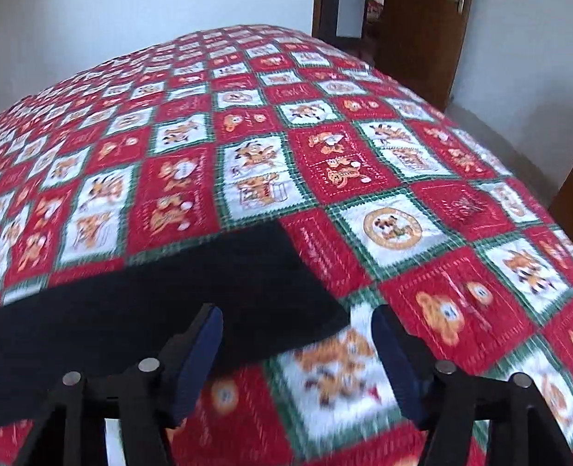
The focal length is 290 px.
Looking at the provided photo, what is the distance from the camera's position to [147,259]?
233mm

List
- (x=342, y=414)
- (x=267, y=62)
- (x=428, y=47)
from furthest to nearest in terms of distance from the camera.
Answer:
(x=428, y=47) → (x=267, y=62) → (x=342, y=414)

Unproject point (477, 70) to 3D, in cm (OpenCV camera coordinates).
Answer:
(133.3, -115.6, 142.0)

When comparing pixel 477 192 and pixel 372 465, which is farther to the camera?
pixel 477 192

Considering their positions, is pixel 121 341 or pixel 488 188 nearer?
pixel 121 341

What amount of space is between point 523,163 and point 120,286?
6.565 ft

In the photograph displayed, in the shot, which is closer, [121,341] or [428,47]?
[121,341]

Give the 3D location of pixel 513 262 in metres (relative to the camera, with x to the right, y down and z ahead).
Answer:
(0.202, 0.026, 0.193)

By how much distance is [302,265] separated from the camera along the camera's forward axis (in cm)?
22.2

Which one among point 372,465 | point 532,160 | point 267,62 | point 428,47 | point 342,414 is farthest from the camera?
point 428,47

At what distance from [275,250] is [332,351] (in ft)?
0.320

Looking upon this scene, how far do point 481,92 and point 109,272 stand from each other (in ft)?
7.297

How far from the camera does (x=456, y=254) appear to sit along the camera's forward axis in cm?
20.7

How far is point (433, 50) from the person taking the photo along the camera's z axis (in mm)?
1662

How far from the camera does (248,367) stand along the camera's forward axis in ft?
0.536

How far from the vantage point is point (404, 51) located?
1.983 m

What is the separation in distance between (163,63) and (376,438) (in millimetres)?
935

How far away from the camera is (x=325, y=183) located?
0.962 ft

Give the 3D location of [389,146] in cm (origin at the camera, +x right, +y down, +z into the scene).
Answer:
(13.2, -11.2, 33.9)

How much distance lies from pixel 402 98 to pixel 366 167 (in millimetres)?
285

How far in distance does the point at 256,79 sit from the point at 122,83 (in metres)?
0.404

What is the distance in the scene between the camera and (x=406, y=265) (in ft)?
0.688

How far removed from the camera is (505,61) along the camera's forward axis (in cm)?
115.9
